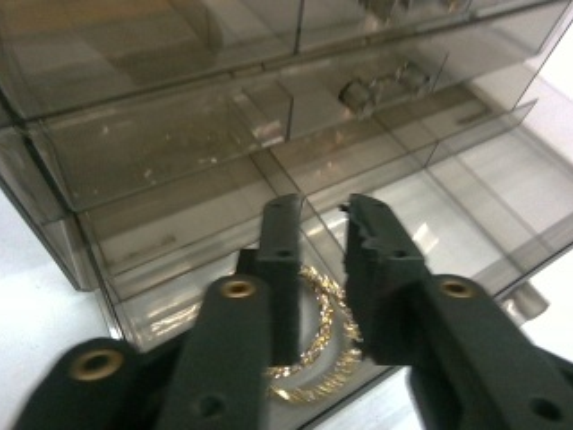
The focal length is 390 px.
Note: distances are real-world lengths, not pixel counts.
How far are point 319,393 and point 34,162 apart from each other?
4.13 inches

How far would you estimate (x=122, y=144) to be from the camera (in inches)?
4.09

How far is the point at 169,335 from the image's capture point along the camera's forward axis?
5.18 inches

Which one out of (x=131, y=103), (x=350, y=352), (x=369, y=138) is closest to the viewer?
(x=131, y=103)

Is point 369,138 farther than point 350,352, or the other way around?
point 369,138

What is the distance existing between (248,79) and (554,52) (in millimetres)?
273

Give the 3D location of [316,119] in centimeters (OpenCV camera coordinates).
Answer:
(1.0, -3.4, 13.6)

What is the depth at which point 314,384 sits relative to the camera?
4.83 inches

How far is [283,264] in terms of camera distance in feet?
0.258

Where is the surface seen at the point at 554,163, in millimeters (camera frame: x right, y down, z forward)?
(141, -27, 203)

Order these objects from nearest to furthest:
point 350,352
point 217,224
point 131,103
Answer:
1. point 131,103
2. point 350,352
3. point 217,224

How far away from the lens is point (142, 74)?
0.093 metres

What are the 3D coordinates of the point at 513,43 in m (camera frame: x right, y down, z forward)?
(0.100, -0.076, 0.170)

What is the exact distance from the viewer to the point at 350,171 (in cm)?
18.4

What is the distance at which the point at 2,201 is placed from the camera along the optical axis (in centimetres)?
15.8

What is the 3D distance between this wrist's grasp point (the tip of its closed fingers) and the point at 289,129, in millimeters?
43

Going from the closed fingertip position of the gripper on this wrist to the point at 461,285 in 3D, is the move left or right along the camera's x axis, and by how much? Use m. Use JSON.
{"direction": "right", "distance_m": 0.023}

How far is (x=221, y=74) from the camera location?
0.342 ft

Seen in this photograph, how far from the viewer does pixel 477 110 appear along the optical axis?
222 millimetres

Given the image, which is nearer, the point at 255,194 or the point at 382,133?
the point at 255,194

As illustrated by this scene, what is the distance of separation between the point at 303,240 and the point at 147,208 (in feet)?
0.213

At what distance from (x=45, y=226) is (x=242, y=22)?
0.079 m

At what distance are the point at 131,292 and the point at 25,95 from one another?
77mm

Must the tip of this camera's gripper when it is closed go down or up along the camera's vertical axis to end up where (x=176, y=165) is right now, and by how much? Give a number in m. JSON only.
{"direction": "up", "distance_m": 0.023}

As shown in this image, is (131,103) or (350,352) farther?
(350,352)

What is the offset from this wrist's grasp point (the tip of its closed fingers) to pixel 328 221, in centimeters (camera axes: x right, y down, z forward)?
(0.8, -0.5, 5.3)
